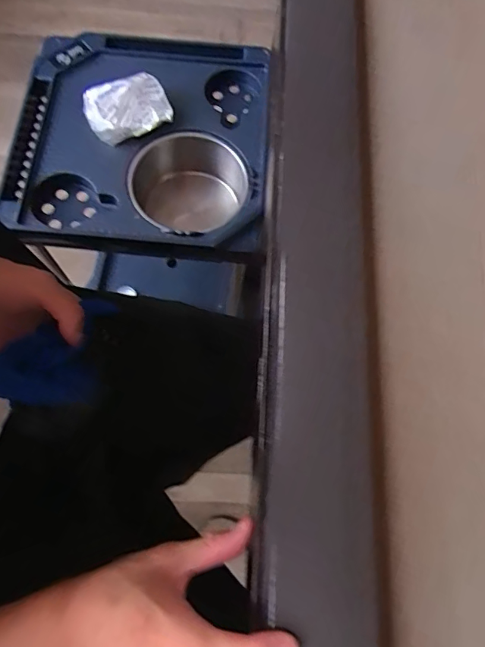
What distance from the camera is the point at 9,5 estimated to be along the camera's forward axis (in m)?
1.497

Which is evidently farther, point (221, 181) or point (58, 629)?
point (221, 181)

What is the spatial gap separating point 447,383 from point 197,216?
53.1 centimetres

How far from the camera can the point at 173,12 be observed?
1.508m

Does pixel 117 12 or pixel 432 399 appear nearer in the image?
pixel 432 399

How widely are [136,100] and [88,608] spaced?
643mm

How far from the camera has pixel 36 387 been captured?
33.5 centimetres

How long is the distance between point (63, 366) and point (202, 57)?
61.8 centimetres

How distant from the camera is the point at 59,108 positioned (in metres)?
0.719

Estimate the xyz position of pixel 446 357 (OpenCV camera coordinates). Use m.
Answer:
(0.134, 0.022, 0.305)

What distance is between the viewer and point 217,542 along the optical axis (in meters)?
0.295

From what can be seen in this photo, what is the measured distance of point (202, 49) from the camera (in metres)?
0.745

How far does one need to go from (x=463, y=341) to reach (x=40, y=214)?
58.7 centimetres

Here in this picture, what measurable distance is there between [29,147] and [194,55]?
298mm

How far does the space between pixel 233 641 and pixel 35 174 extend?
662 millimetres

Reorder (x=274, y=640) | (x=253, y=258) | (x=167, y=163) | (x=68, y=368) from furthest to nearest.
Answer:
(x=167, y=163) > (x=253, y=258) > (x=68, y=368) > (x=274, y=640)

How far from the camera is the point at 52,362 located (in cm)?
33.9

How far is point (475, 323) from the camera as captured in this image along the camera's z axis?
1.035 feet

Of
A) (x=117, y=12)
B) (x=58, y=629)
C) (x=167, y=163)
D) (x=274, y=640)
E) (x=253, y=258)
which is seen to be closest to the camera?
(x=274, y=640)

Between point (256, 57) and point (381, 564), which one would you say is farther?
point (256, 57)

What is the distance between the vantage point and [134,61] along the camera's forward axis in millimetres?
743

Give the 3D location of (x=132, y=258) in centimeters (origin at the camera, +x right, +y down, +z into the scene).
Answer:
(-25.2, -15.0, 106.5)

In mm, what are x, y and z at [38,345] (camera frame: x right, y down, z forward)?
(-148, 16, 336)
